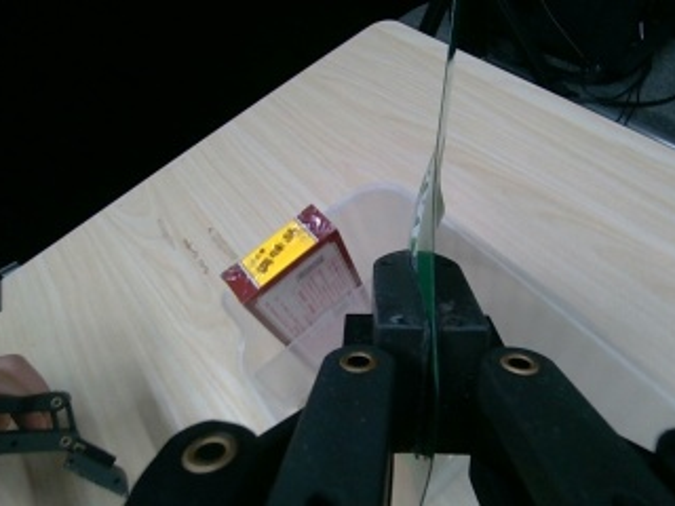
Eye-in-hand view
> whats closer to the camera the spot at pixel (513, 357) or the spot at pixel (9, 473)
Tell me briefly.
The spot at pixel (513, 357) is closer to the camera.
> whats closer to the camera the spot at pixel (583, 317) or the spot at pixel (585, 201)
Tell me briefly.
The spot at pixel (583, 317) is closer to the camera.
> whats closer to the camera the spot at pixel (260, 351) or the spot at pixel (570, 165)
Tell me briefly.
The spot at pixel (260, 351) is closer to the camera.
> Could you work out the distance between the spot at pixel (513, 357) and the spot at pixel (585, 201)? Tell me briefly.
316 mm or so.
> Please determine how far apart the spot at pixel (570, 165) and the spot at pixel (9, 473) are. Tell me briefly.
That's roughly 488 mm.
